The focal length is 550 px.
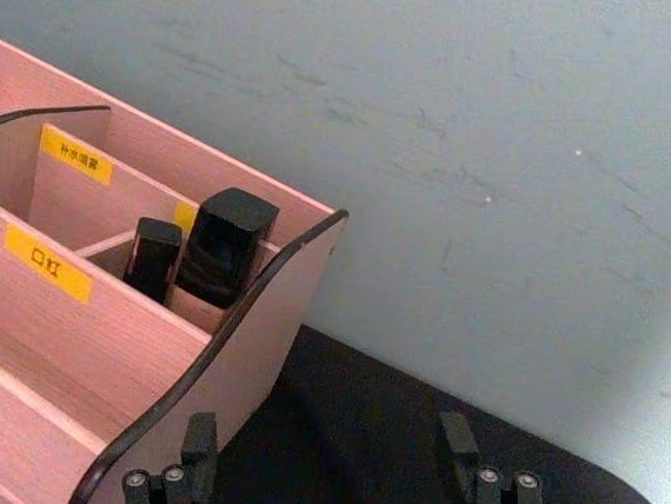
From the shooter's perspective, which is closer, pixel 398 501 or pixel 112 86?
pixel 398 501

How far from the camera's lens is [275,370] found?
33.3cm

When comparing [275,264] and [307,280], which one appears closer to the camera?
[275,264]

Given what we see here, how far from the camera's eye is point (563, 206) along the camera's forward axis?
380mm

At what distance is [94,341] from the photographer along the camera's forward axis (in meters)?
0.233

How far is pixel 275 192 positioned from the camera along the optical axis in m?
0.308

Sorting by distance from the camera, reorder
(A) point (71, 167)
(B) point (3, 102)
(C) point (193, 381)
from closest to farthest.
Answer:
(C) point (193, 381)
(A) point (71, 167)
(B) point (3, 102)

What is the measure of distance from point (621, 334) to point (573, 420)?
81 mm

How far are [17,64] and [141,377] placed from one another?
250 millimetres

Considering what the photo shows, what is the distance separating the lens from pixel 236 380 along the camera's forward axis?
0.830 ft

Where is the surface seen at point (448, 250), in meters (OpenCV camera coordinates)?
(0.083, -0.001, 0.408)

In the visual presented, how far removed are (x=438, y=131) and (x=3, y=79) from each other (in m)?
0.299

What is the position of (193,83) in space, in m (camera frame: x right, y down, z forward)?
(-0.107, -0.128, 0.407)

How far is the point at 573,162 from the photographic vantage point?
1.210 feet

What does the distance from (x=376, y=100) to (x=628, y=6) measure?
15.9 cm

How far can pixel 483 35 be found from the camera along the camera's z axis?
13.90 inches

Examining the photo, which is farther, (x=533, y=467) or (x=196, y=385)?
(x=533, y=467)

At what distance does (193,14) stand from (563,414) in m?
0.413

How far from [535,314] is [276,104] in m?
0.245

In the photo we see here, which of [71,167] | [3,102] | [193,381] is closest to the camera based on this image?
[193,381]

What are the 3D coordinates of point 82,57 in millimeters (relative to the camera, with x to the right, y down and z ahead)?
(-202, -155, 420)

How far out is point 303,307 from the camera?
314 mm

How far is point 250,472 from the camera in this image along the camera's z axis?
0.962 ft
